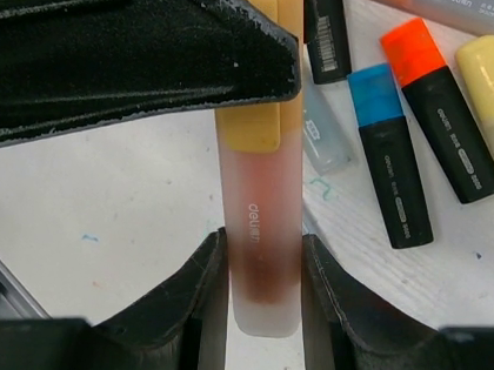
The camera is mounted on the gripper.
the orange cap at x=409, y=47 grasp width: 2.6 centimeters
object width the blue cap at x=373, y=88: 2.5 centimeters
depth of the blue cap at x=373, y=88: 26.3 centimeters
